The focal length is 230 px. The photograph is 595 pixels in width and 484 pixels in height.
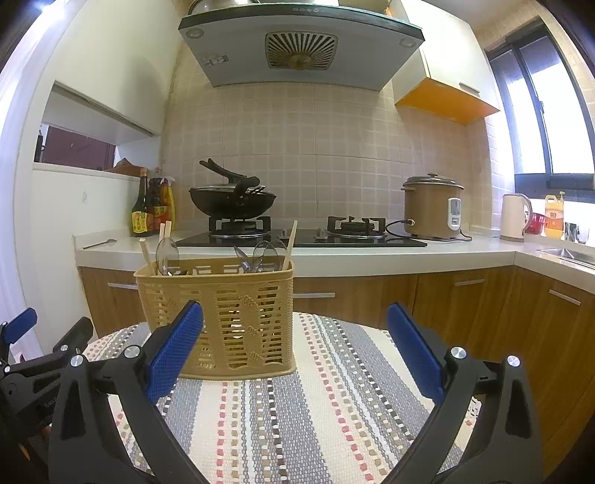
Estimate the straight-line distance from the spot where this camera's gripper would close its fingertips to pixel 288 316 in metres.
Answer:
0.13

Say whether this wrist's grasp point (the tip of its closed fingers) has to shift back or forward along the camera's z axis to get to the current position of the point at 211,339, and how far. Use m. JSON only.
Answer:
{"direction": "forward", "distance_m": 0.104}

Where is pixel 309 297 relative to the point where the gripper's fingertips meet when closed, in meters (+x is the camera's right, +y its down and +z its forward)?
(0.029, 0.088, 0.378)

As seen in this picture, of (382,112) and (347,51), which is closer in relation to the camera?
(347,51)

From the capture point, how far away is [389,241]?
2.101ft

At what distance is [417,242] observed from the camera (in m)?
0.63

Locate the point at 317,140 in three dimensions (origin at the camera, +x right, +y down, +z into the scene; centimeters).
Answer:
(10.1, -48.7, 102.2)

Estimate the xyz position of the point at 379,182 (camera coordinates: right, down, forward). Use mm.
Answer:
(416, -297, 1065)

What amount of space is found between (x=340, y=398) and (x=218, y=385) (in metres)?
0.15

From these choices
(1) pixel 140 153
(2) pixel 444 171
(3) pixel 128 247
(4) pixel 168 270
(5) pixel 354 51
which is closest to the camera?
(4) pixel 168 270

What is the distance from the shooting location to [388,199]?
1078 millimetres

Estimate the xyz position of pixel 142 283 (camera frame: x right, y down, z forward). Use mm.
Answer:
(-171, 46, 210)

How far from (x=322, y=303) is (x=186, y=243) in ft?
1.29

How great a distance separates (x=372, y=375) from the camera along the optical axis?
247 mm

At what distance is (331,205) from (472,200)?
0.92m

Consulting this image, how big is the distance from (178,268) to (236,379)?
0.16 meters

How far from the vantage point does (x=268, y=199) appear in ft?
2.44

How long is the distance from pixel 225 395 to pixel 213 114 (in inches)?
45.85

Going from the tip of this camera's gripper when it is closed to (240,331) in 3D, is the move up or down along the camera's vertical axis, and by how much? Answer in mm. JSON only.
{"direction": "down", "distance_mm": 63}

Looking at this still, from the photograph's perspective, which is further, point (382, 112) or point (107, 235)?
point (382, 112)

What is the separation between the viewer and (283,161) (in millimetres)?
1029

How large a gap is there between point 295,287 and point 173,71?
1.33 meters

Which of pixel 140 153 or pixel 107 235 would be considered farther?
pixel 140 153

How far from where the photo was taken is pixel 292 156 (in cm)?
102.7

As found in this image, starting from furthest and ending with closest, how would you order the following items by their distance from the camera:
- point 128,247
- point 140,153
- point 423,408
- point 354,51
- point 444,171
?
point 444,171 > point 140,153 > point 354,51 > point 128,247 > point 423,408

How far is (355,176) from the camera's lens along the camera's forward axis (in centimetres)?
105.5

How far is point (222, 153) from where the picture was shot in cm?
100.8
